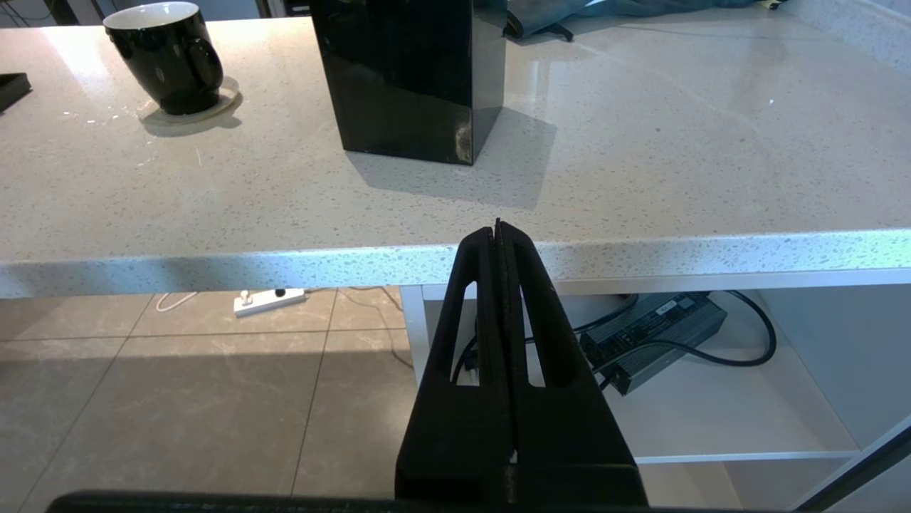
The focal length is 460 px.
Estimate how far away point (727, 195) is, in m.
0.346
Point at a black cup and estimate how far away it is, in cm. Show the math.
Position in the image: (171, 57)
Edges: (131, 73), (210, 41)
Size in the image = sqrt((210 - 131)^2 + (73 - 41)^2) = 85 px
Physical size: about 8.3 cm
Depth = focal length * physical size / size in the image = 460 * 8.3 / 85 = 44.9 cm
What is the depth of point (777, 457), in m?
0.569
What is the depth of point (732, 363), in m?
0.646
